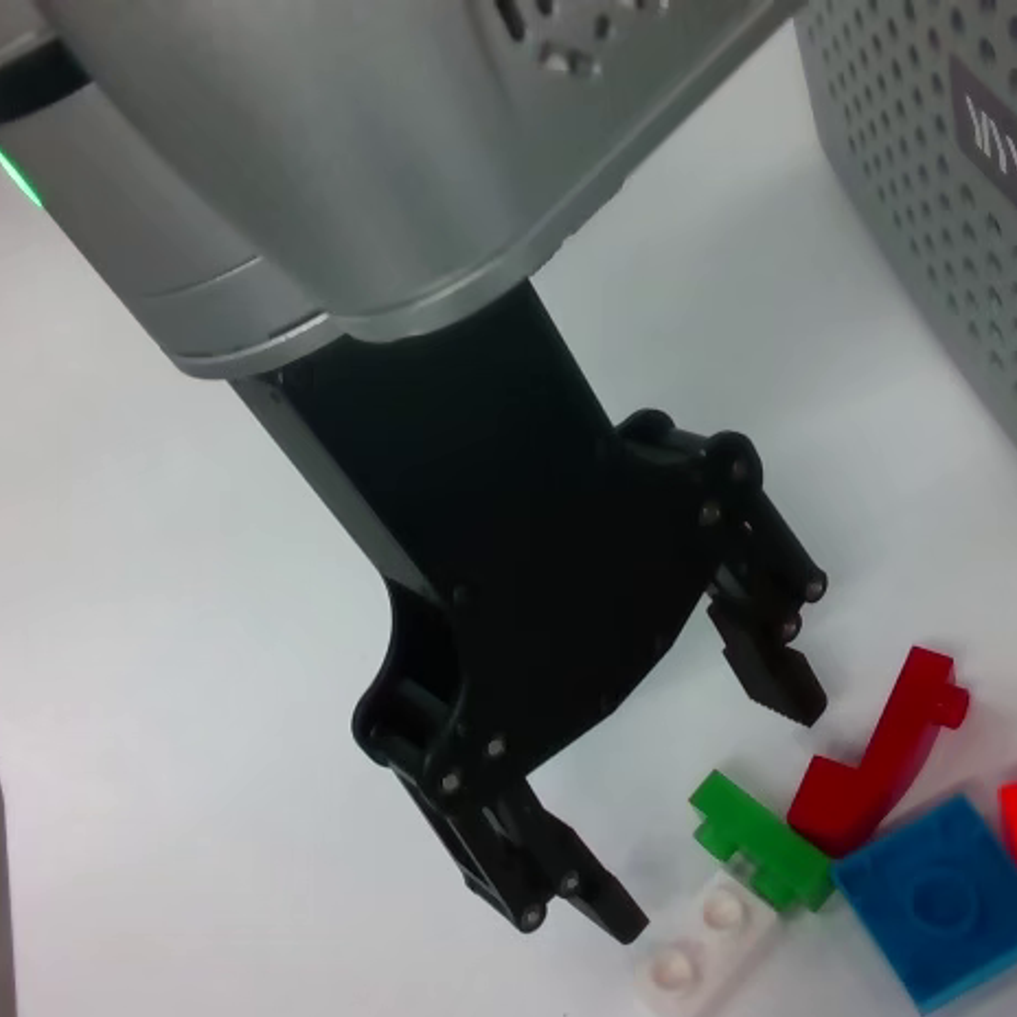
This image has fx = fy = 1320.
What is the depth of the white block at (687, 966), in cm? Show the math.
True size ≈ 3.2 cm
Endpoints: (654, 1009), (748, 888)
Apparent size = √((748 − 654)² + (1009 − 888)²) = 153 px
Distance from the camera = focal length × true size ÷ apparent size = 1320 × 3.2 ÷ 153 = 27.6 cm
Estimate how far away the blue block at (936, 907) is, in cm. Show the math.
True size ≈ 3.0 cm
Endpoints: (879, 945), (1009, 859)
Apparent size = √((1009 − 879)² + (945 − 859)²) = 156 px
Distance from the camera = focal length × true size ÷ apparent size = 1320 × 3.0 ÷ 156 = 25.4 cm
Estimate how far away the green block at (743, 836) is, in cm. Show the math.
True size ≈ 3.5 cm
Endpoints: (691, 795), (823, 900)
Apparent size = √((823 − 691)² + (900 − 795)²) = 169 px
Distance from the camera = focal length × true size ÷ apparent size = 1320 × 3.5 ÷ 169 = 27.3 cm
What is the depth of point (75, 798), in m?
0.362
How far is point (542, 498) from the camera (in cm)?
20.1
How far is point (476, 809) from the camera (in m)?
0.221
